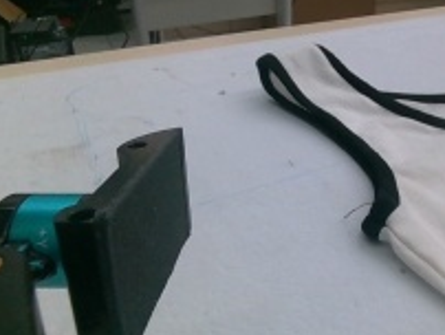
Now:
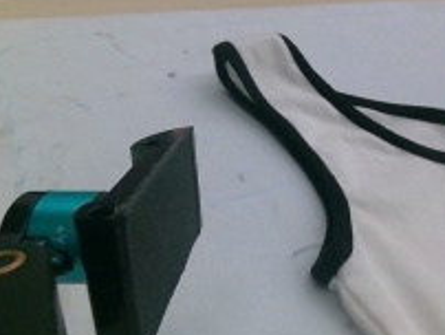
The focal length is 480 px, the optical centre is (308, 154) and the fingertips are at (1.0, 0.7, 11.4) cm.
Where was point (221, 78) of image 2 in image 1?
[266, 88]
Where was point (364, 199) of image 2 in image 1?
[408, 169]
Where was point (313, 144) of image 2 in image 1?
[356, 131]
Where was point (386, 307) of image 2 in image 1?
[436, 249]
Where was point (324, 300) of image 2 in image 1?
[378, 252]
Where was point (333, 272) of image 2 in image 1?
[382, 223]
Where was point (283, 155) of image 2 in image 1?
[328, 143]
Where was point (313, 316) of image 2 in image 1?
[368, 265]
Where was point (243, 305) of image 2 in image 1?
[300, 259]
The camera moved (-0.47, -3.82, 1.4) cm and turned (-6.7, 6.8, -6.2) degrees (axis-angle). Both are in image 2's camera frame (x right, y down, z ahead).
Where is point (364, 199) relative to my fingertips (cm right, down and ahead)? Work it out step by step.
Match in image 1: (408, 169)
Lens distortion: small
Without the rotation = (408, 169) rotated by (6.7, -6.8, 6.2) degrees = (351, 121)
Disparity in y = 121 - 199 = -78 px
Pixels from centre = 121 - 154 = -33 px
Depth = (focal length * move down - pixels from centre * move ahead) / disparity = (480 * (-3.82) - (-33) * 1.4) / (-78) = (-1833.6 - (-46.2)) / (-78) = -1787.4 / (-78) = 22.9 cm
Right of the camera = (x - centre x) * depth / focal length = (364 - 308) * 22.9 / 480 = 2.7 cm
Down from the camera = (y - centre y) * depth / focal length = (199 - 154) * 22.9 / 480 = 2.1 cm
From the fingertips = (right, down, depth) - fingertips = (2.7, 2.1, 22.9) - (1.0, 0.7, 11.4) = (1.7, 1.4, 11.5) cm
If I closed now, would that point be between the fingertips? no
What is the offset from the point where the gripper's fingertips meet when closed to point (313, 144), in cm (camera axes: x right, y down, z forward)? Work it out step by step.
Match in image 1: (356, 131)
Lens distortion: small
Without the rotation = (356, 131) rotated by (6.7, -6.8, 6.2) degrees = (304, 77)
Disparity in y = 77 - 144 = -67 px
Pixels from centre = 77 - 154 = -77 px
Depth = (focal length * move down - pixels from centre * move ahead) / disparity = (480 * (-3.82) - (-77) * 1.4) / (-67) = (-1833.6 - (-107.8)) / (-67) = -1725.8 / (-67) = 25.8 cm
Right of the camera = (x - centre x) * depth / focal length = (313 - 308) * 25.8 / 480 = 0.3 cm
Down from the camera = (y - centre y) * depth / focal length = (144 - 154) * 25.8 / 480 = -0.5 cm
From the fingertips = (right, down, depth) - fingertips = (0.3, -0.5, 25.8) - (1.0, 0.7, 11.4) = (-0.7, -1.2, 14.4) cm
If I closed now, would that point be between the fingertips? no
